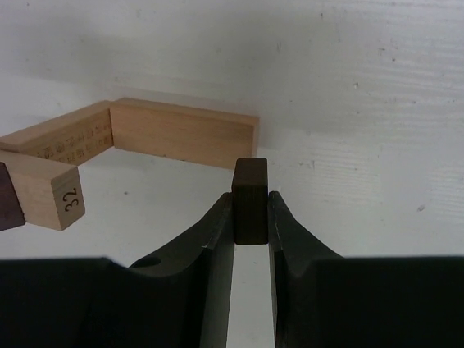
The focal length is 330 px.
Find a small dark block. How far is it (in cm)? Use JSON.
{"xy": [250, 176], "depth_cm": 13.8}
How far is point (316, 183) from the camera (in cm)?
19.7
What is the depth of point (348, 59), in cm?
16.5
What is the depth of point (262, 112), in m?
0.187
